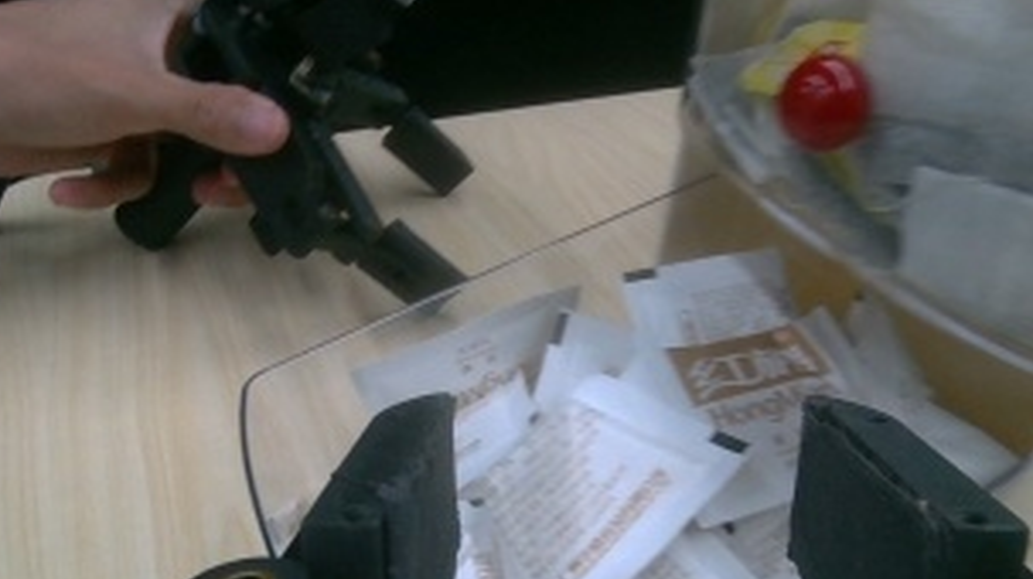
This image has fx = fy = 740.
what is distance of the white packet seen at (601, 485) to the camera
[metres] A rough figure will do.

0.17m

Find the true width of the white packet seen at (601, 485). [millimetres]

38mm

